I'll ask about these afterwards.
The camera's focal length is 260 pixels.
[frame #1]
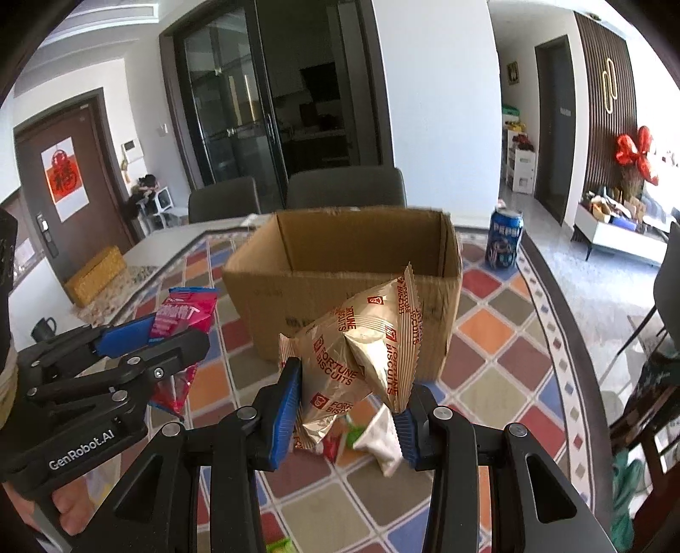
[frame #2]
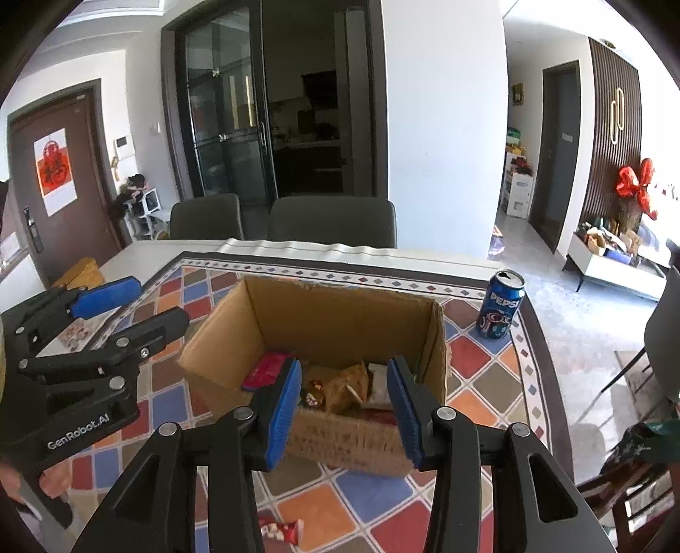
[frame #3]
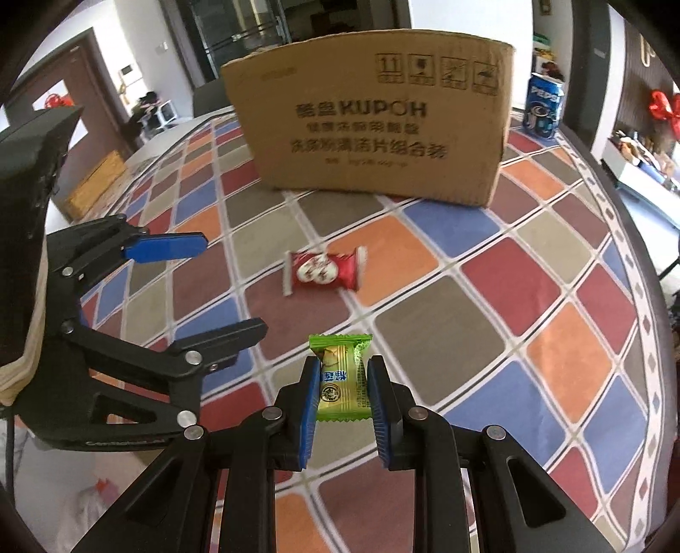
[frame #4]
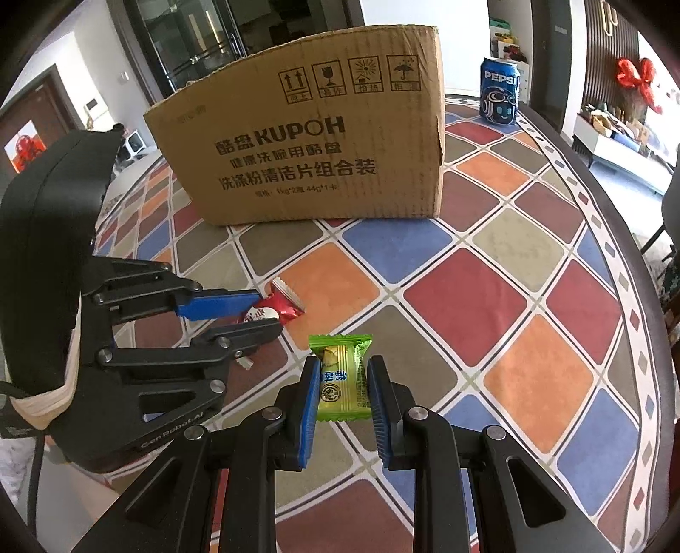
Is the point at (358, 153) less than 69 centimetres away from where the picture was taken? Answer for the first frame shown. nope
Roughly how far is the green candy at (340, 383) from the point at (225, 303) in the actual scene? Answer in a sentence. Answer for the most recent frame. The segment joining the green candy at (340, 383) and the point at (225, 303) has a length of 9.2 centimetres.
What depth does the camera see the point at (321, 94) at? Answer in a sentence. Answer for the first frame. The point at (321, 94) lies at roughly 273.3 centimetres from the camera.
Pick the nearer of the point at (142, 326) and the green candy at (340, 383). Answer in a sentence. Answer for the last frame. Of the green candy at (340, 383) and the point at (142, 326), the one nearer the lens is the green candy at (340, 383).
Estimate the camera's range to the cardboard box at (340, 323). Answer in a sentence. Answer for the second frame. The distance between the lens and the cardboard box at (340, 323) is 30.4 centimetres.
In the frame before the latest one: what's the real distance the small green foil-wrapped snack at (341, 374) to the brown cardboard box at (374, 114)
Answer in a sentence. The Euclidean distance from the small green foil-wrapped snack at (341, 374) to the brown cardboard box at (374, 114) measures 17.6 centimetres.
